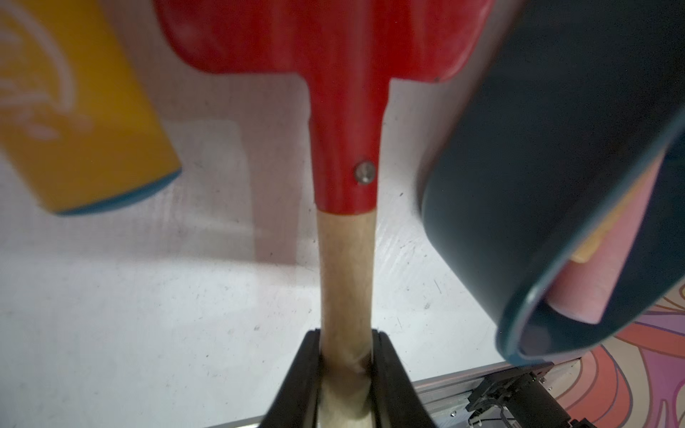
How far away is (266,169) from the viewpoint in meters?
0.089

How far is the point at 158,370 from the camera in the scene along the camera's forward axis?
116 millimetres

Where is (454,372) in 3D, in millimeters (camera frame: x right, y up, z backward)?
(128, -175, -275)

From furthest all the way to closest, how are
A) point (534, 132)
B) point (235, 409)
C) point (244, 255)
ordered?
point (235, 409) → point (244, 255) → point (534, 132)

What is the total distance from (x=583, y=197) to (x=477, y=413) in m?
0.479

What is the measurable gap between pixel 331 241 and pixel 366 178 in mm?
19

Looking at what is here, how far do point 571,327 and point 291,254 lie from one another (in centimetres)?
15.5

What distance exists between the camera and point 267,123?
0.082 meters

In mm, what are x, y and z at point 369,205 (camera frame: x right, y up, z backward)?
(7, 1, -64)

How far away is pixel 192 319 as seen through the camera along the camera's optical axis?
4.32 inches

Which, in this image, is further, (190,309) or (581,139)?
(190,309)

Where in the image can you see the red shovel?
(344, 129)

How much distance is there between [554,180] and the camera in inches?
2.64

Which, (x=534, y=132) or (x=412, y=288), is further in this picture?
(x=412, y=288)

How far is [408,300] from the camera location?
16.6 cm

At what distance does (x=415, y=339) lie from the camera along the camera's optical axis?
0.652ft

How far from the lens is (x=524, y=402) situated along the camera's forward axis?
343 mm

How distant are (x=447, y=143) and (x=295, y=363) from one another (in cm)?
10.2
